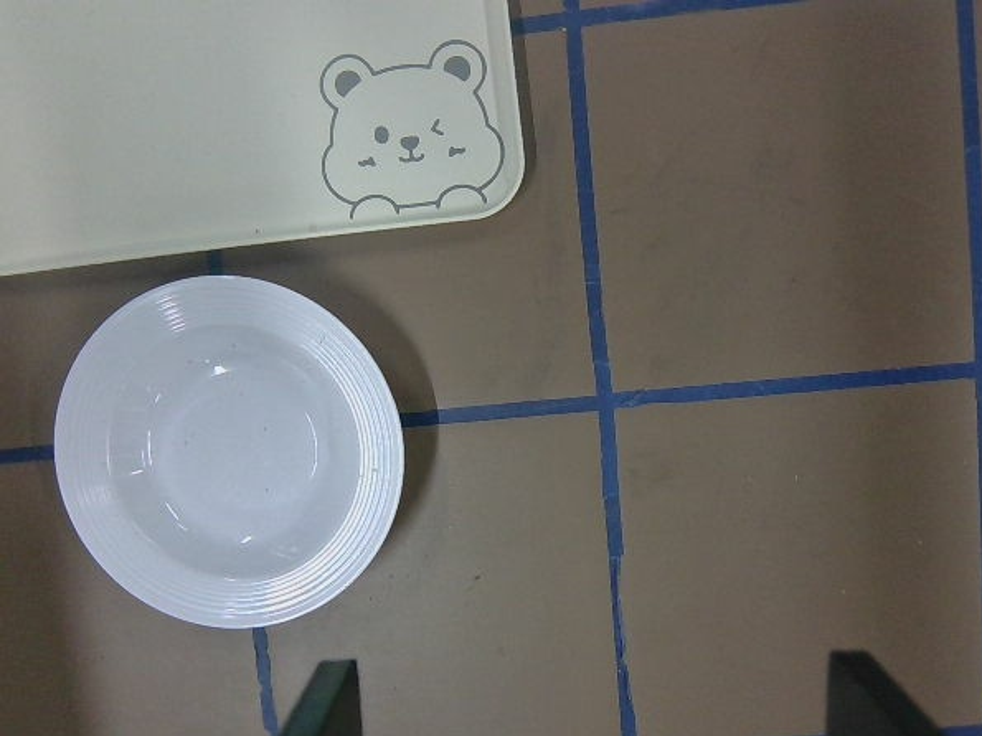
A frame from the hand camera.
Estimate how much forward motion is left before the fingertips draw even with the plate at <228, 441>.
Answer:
Approx. 346 millimetres.
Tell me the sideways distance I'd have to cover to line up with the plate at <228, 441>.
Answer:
Left: 213 millimetres.
